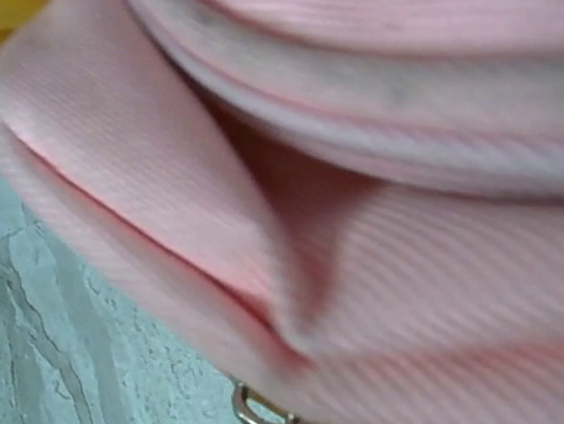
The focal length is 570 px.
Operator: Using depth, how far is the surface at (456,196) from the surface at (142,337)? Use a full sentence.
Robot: The actual distance between the surface at (456,196) and the surface at (142,337) is close to 14.3 centimetres.
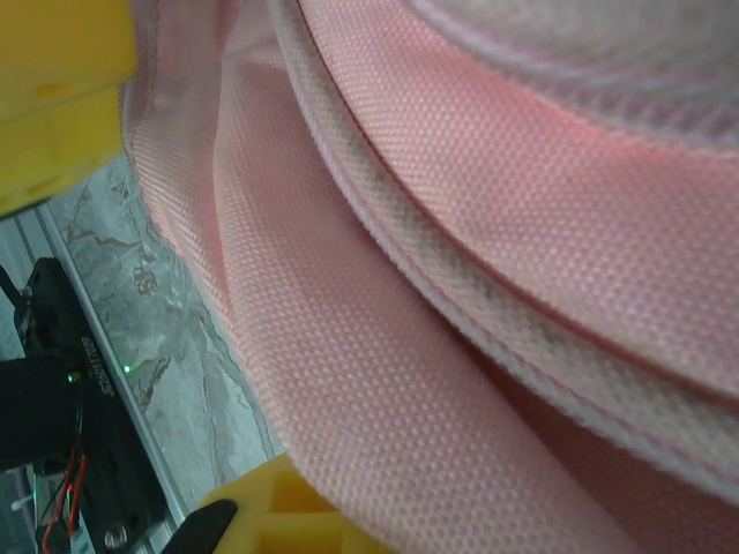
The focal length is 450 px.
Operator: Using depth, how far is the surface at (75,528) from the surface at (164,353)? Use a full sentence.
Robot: The actual distance between the surface at (75,528) and the surface at (164,353) is close to 14.3 centimetres.
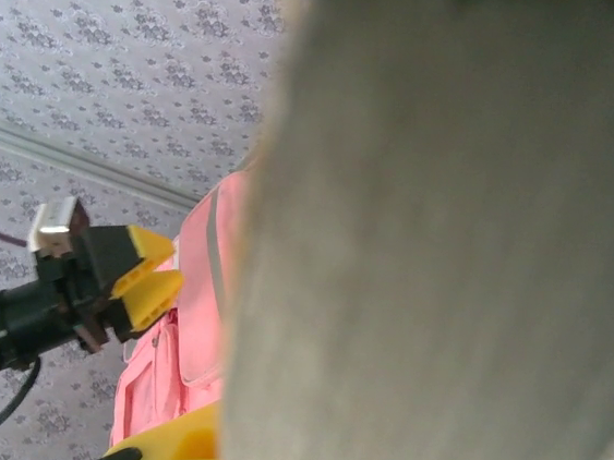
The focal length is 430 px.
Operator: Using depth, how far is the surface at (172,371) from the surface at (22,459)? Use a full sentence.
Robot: The actual distance between the surface at (172,371) and the surface at (22,459) is close to 40.3 centimetres.
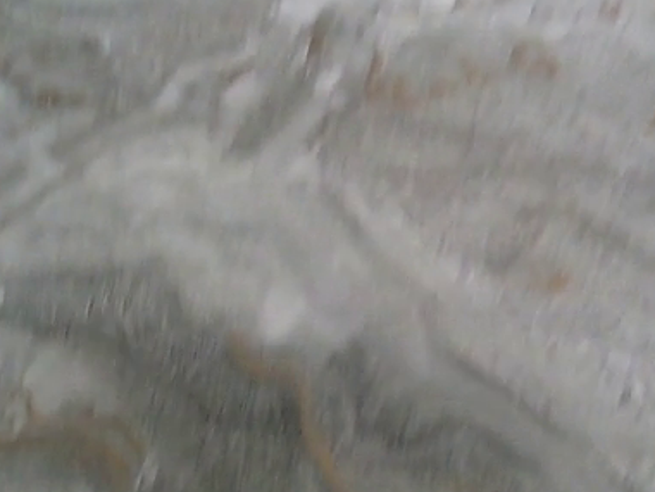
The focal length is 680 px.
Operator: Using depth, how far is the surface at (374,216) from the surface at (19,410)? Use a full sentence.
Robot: The actual distance between the surface at (374,216) and the surface at (19,410) is close to 9.7 centimetres.
